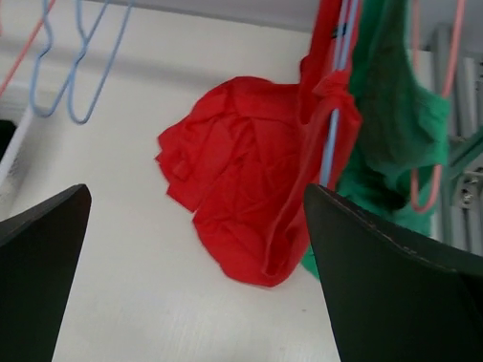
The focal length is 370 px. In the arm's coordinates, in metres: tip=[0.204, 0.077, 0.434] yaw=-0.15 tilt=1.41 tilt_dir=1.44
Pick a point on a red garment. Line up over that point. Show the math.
Red garment: pixel (240, 159)
Going straight down, the gripper lands at: (222, 315)
Error right in the image ≈ 0.036 m
Error up in the image ≈ 0.224 m
Image right, in the arm's axes = (cos(yaw), sin(yaw)) = (cos(-0.15), sin(-0.15)) = (0.989, -0.149)
Image up, in the arm's axes = (-sin(yaw), cos(yaw)) = (0.149, 0.989)
Move = error right × image right + error up × image up = 0.036 × (0.989, -0.149) + 0.224 × (0.149, 0.989) = (0.069, 0.216) m
New position = tip + move = (0.204, 0.077) + (0.069, 0.216) = (0.273, 0.293) m
Distance to move = √(0.069² + 0.216²) = 0.227 m
Already lined up (within 0.02 m)? 0.227 ≥ 0.02, so no
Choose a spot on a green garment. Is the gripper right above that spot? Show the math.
Green garment: pixel (402, 139)
Going straight down, the gripper lands at: (222, 315)
Error right in the image ≈ 0.161 m
Error up in the image ≈ 0.104 m
Image right, in the arm's axes = (cos(yaw), sin(yaw)) = (cos(-0.15), sin(-0.15)) = (0.989, -0.149)
Image up, in the arm's axes = (-sin(yaw), cos(yaw)) = (0.149, 0.989)
Move = error right × image right + error up × image up = 0.161 × (0.989, -0.149) + 0.104 × (0.149, 0.989) = (0.175, 0.079) m
New position = tip + move = (0.204, 0.077) + (0.175, 0.079) = (0.379, 0.156) m
Distance to move = √(0.175² + 0.079²) = 0.192 m
Lined up (within 0.02 m)? 0.192 ≥ 0.02, so no
